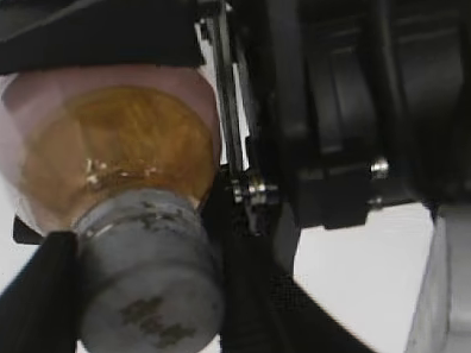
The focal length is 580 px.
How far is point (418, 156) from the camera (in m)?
0.140
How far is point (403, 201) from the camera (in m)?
0.150
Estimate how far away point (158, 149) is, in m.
0.142
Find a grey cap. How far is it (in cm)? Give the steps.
Position in the image: (151, 291)
Endpoints: (83, 283), (218, 275)
Size in pixels = √((218 - 83)² + (283 - 275)²) = 135 px
Real size ≈ 2.5 cm
Depth = focal length × real size / size in pixels = 580 × 2.5 / 135 = 10.7 cm
